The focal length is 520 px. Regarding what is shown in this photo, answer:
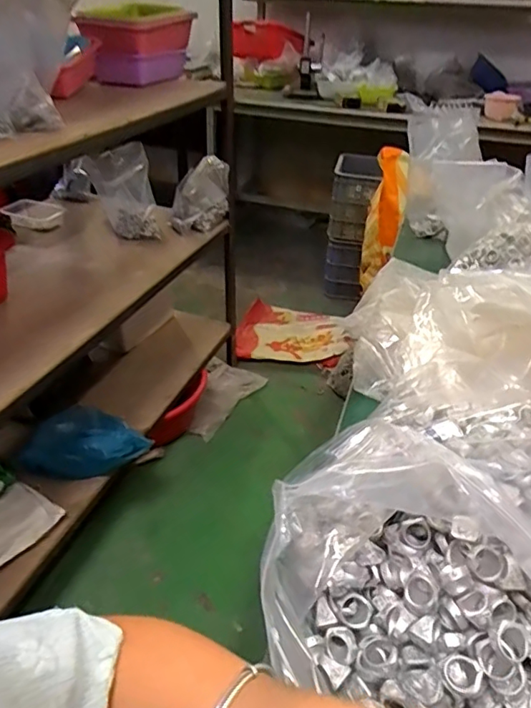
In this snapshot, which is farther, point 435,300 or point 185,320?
point 185,320

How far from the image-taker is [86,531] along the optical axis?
140.6 centimetres

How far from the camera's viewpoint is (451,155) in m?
1.137

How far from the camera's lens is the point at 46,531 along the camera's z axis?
3.674 feet

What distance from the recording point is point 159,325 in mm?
1736

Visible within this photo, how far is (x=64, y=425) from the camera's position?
1.246m

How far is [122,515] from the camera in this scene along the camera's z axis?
4.758 ft

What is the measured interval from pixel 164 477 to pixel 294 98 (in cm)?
167.9

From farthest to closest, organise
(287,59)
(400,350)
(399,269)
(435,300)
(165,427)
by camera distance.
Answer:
(287,59) > (165,427) > (399,269) > (435,300) > (400,350)

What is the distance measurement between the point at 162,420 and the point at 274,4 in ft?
6.393

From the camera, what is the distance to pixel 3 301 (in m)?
1.101

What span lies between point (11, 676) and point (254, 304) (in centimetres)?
194.7

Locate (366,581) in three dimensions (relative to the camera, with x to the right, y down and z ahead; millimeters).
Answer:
(88, 199, 458)

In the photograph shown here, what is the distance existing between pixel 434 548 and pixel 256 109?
2.244m

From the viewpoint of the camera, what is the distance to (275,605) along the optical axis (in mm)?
406

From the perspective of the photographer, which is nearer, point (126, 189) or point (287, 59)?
point (126, 189)

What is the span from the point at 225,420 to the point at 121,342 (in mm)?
417

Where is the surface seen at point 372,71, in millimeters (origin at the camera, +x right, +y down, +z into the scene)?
(444, -1174, 2177)

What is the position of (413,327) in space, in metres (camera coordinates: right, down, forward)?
(0.208, -0.037, 0.734)

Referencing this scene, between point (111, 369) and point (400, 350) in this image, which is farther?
point (111, 369)

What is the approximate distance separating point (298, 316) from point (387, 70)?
42.42 inches

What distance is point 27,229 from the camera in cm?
141.7

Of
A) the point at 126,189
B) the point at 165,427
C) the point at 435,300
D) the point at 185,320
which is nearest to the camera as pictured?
the point at 435,300
